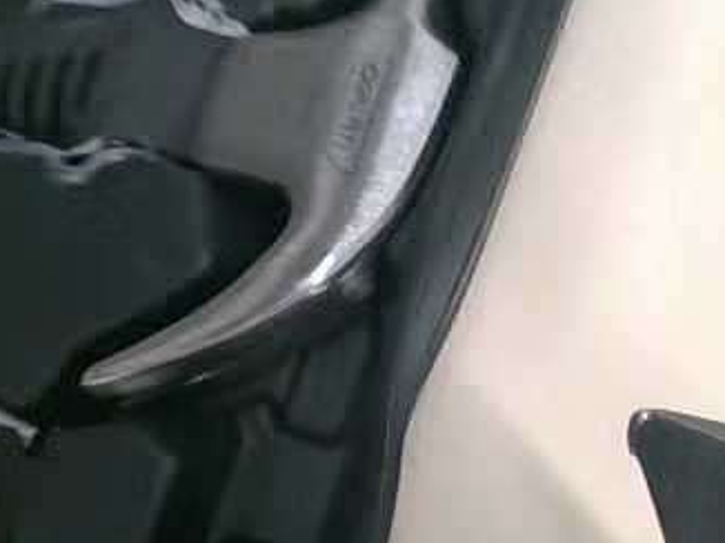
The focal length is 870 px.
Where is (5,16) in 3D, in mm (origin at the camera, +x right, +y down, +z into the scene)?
(-59, -42, 143)

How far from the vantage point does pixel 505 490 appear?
4.87 inches

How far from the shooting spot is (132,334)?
0.411 feet

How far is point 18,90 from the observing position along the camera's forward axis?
13.8 cm

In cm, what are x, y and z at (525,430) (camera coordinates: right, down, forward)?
(2.3, 2.3, 12.6)

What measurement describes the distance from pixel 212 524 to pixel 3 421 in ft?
0.115

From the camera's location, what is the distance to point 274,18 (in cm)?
13.8

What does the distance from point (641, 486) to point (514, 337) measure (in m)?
0.027

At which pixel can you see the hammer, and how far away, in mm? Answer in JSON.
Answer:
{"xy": [296, 85], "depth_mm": 131}

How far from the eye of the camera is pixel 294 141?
0.128 m

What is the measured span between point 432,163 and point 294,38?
0.095 ft

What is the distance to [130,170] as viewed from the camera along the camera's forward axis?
0.134 m

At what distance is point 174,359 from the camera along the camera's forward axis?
0.121m

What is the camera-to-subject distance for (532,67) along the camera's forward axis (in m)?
0.130

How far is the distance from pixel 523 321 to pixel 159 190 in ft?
0.190
